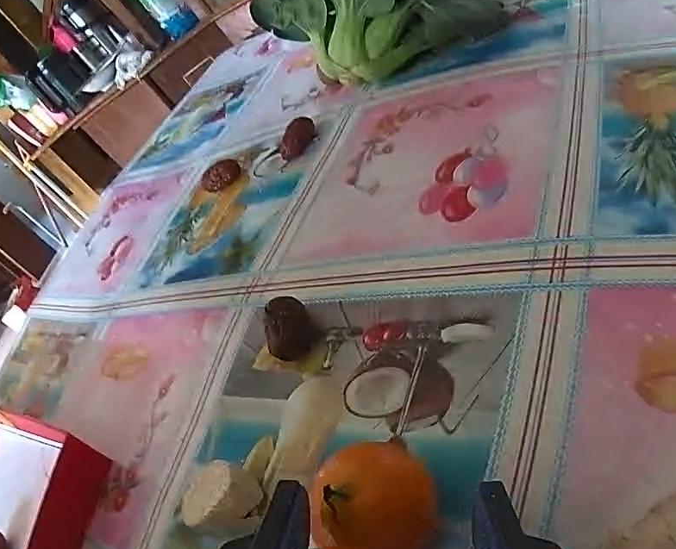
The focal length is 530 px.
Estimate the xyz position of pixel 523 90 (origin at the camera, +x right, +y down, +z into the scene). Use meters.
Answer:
(0.089, -0.094, 0.244)

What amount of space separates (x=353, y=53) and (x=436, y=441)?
254mm

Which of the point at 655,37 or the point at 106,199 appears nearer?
the point at 655,37

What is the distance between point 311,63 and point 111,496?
366 millimetres

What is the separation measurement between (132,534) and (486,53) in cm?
31.3

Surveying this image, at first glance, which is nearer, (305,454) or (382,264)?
(305,454)

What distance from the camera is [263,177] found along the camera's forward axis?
0.332 m

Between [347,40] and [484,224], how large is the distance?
0.181m

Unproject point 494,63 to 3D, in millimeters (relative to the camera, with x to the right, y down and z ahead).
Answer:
(85, -123, 276)

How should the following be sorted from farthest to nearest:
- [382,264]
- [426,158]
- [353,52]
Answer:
1. [353,52]
2. [426,158]
3. [382,264]

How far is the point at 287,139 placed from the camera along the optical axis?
322 mm

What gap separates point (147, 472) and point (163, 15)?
56.32 inches

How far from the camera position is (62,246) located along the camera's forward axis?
11.569 ft

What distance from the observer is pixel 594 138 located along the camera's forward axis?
195 millimetres

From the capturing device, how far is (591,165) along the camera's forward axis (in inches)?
7.34

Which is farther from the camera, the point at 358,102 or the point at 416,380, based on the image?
the point at 358,102

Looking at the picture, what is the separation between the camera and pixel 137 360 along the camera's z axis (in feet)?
0.913

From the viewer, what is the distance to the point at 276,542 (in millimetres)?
89

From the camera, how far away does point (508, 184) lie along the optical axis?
0.204 m

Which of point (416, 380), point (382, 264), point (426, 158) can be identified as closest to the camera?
point (416, 380)

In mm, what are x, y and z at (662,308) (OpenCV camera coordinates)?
(94, 7, 134)

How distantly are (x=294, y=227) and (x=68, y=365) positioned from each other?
196 mm

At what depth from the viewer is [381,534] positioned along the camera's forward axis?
0.379ft
